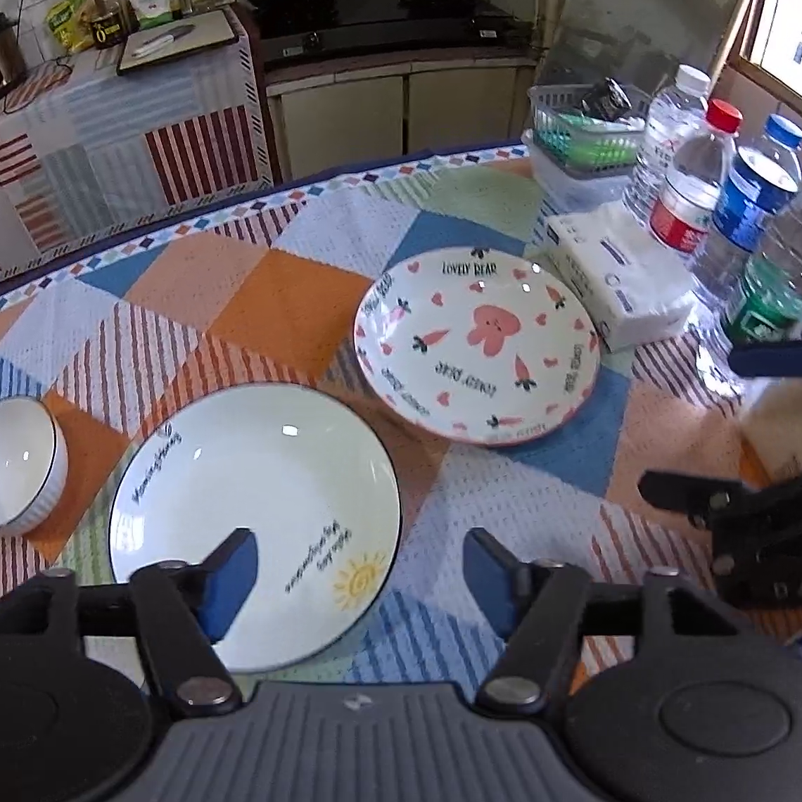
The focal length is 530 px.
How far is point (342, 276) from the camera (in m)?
0.488
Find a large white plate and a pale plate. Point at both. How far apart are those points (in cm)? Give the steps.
Large white plate: at (279, 462), depth ≈ 36.4 cm
Pale plate: at (479, 348), depth ≈ 42.2 cm
Gap in the image plane ≈ 17.9 cm
Depth gap = 42.2 - 36.4 = 5.8 cm
Total distance = √(gap in the image plane² + depth gap²) = √(17.9² + 5.8²) = 18.8 cm
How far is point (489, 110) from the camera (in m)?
1.255
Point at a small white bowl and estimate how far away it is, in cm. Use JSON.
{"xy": [5, 478], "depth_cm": 37.1}
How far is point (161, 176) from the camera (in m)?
1.154
